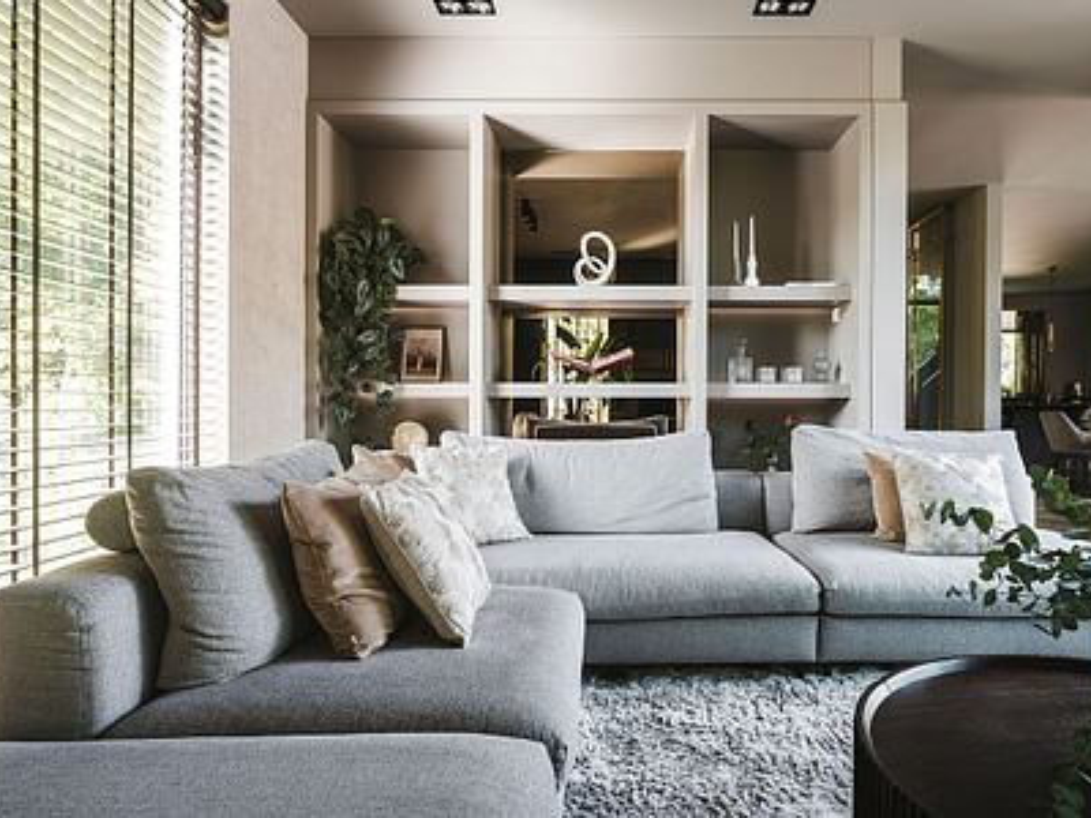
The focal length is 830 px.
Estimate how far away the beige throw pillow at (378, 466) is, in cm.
231.4
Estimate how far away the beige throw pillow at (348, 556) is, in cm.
173.8
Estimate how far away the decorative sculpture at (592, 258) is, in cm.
488.5
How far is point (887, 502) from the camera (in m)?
3.045
